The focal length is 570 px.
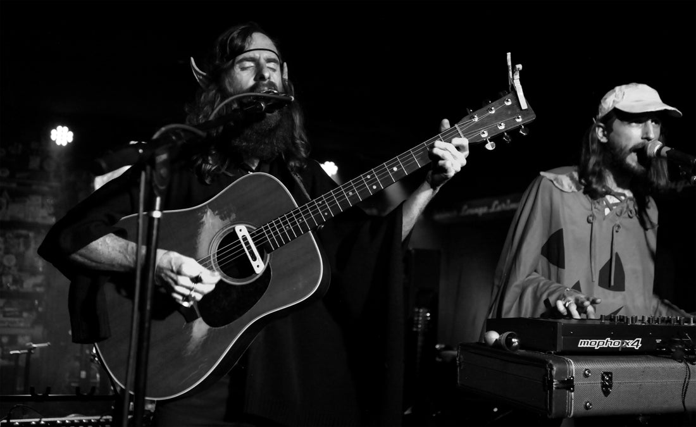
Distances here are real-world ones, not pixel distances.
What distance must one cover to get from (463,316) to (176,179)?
10046 mm

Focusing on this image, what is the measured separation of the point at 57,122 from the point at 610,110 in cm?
846

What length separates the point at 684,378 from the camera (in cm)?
229

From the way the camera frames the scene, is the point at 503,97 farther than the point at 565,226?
No

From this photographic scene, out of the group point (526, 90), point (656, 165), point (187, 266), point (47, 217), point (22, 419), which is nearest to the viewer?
point (187, 266)

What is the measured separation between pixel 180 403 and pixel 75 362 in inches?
292

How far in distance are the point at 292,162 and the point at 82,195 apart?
7676 millimetres

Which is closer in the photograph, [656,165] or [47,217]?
[656,165]

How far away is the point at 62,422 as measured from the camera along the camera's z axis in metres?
3.75

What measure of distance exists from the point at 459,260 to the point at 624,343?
375 inches

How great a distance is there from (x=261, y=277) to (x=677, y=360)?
175cm

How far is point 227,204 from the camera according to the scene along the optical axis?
7.70ft

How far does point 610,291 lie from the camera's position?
2.82 meters

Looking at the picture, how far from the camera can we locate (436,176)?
2250 millimetres

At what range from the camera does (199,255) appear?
2279 millimetres

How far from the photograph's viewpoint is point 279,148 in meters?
2.52

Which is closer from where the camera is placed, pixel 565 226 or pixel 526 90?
pixel 565 226

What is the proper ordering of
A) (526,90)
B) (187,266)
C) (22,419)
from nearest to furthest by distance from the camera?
1. (187,266)
2. (22,419)
3. (526,90)

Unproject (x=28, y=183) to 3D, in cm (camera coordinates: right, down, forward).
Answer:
(-490, -47, 870)

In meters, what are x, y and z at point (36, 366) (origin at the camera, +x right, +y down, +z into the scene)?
(-4.59, 2.25, 8.35)

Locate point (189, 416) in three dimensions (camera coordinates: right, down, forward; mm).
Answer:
(-594, 762, 2127)

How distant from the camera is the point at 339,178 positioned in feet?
34.7

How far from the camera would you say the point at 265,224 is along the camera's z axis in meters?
2.29
